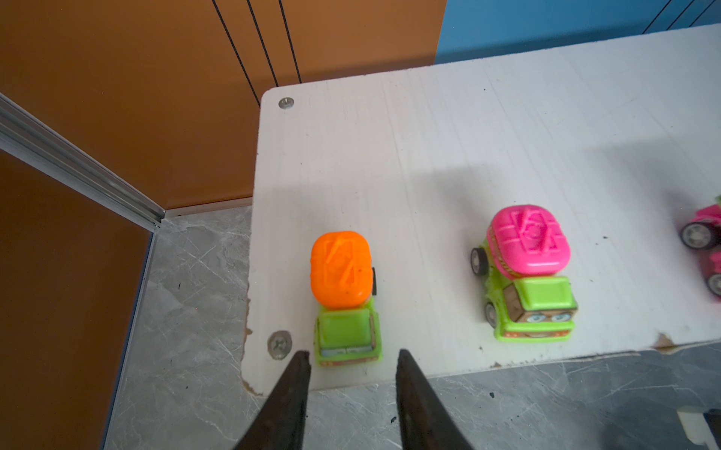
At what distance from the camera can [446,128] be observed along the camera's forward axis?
0.568ft

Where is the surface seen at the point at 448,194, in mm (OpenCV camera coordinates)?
(58, -14, 151)

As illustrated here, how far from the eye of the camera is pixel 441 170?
0.159 meters

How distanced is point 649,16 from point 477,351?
0.554 m

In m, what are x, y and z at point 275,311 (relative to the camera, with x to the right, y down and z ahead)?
(-0.039, 0.043, 0.130)

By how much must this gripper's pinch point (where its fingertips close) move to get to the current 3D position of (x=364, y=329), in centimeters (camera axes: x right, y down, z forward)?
(0.6, -1.1, 0.5)

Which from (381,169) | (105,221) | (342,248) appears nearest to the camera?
(342,248)

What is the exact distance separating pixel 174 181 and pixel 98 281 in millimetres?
214

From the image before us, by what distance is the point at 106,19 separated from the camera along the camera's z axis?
28.6 centimetres

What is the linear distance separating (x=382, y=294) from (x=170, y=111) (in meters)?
0.443

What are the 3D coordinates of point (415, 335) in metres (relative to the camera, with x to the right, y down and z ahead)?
(0.030, 0.051, 0.120)

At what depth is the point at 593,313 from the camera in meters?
0.119

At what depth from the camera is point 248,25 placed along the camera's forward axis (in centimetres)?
30.9

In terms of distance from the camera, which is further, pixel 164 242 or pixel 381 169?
pixel 164 242

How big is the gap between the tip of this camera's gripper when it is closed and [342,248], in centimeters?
4.1

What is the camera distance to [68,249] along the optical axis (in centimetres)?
42.1

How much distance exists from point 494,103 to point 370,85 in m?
0.092

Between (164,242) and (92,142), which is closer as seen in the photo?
(92,142)

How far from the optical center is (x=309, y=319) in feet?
0.415

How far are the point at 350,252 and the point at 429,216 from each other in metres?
0.064

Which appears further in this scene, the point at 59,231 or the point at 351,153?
the point at 59,231

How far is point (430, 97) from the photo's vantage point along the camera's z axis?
0.187m

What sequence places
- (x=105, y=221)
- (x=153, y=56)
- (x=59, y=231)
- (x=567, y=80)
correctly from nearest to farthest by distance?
(x=567, y=80) < (x=153, y=56) < (x=59, y=231) < (x=105, y=221)

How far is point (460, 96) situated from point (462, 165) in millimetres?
60

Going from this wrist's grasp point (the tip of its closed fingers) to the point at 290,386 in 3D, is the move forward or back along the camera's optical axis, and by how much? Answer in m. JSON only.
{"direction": "back", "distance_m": 0.019}

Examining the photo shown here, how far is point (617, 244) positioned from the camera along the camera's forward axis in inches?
5.17

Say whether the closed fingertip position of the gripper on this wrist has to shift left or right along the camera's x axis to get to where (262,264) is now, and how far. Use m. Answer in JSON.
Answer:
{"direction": "left", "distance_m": 0.049}
